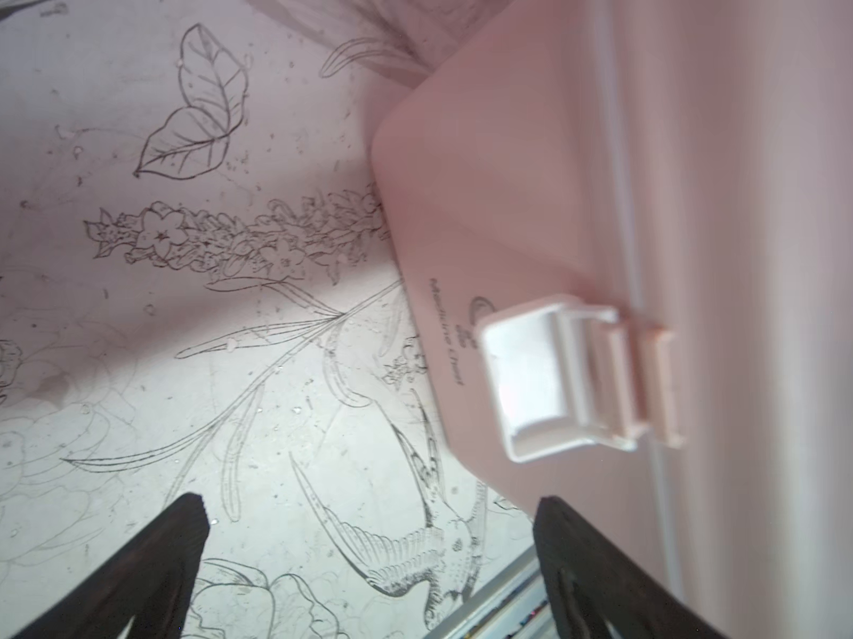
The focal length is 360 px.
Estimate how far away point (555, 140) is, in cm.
9.6
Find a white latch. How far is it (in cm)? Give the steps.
Location: (577, 393)
Edges: (570, 296), (585, 444)
Size in pixels = sqrt((585 - 570)**2 + (444 - 296)**2) = 149 px
Physical size ~ 4.2 cm
Distance = focal length * physical size / size in pixels = 360 * 4.2 / 149 = 10.1 cm
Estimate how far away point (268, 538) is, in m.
0.18
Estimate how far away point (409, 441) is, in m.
0.22
